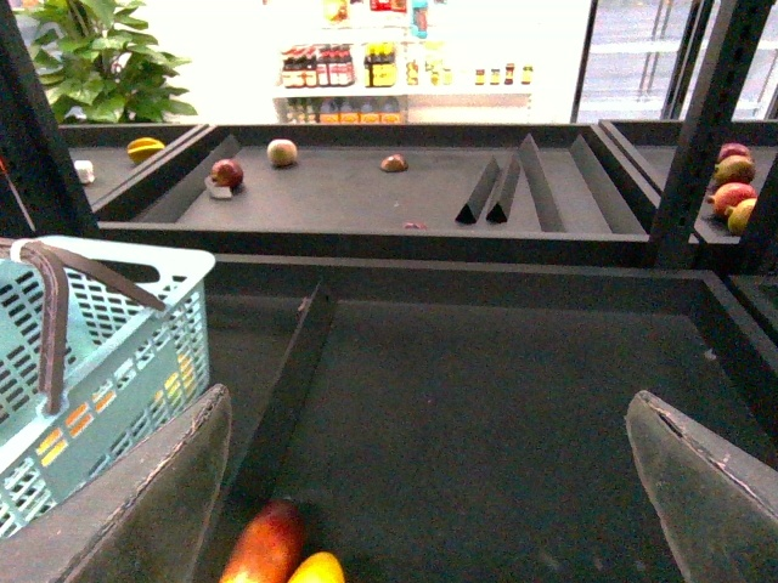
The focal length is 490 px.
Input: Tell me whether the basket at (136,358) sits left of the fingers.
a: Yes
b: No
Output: a
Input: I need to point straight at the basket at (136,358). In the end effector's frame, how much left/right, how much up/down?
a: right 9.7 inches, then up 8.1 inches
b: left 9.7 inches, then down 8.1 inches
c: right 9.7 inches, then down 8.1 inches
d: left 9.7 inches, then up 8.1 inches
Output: b
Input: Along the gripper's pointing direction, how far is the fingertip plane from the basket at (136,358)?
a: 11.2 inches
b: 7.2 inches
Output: a
